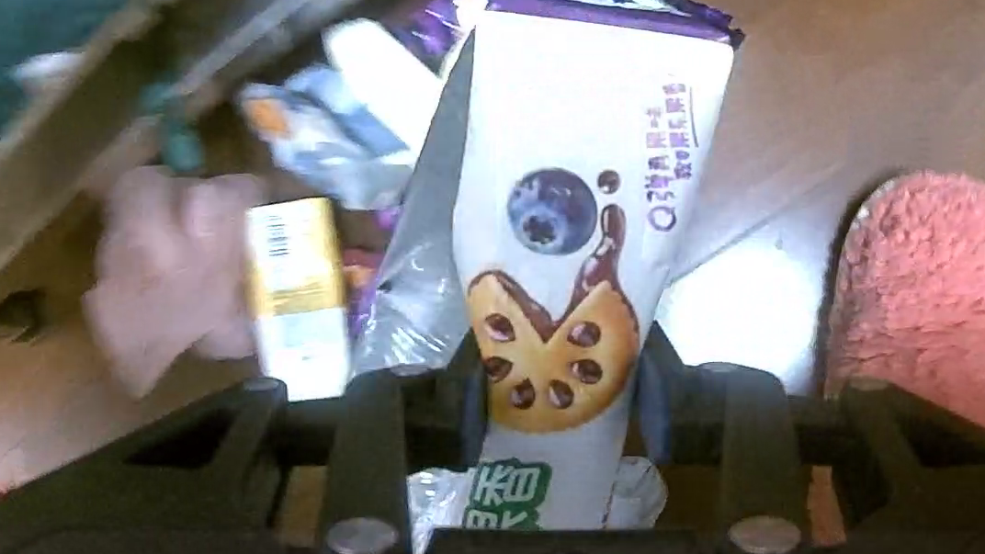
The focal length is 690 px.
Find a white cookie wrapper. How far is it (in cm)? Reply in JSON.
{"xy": [582, 217], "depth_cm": 11.9}
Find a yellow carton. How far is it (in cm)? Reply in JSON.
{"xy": [298, 279], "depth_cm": 35.1}
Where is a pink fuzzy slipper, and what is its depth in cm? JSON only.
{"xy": [939, 299], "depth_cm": 28.6}
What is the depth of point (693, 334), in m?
0.371
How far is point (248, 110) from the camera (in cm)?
38.2
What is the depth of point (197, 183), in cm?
35.6
